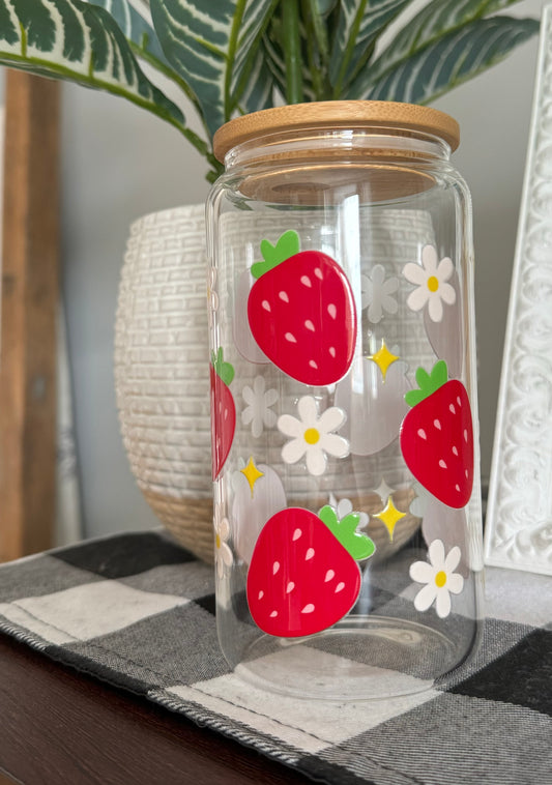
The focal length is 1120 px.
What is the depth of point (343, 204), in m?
0.32
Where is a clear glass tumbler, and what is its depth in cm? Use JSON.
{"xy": [344, 400], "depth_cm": 31.6}
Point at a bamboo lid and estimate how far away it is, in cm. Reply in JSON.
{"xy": [336, 119], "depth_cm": 28.9}
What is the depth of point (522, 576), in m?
0.38
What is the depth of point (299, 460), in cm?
30.9
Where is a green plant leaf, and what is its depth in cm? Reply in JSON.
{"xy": [445, 60], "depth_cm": 41.4}
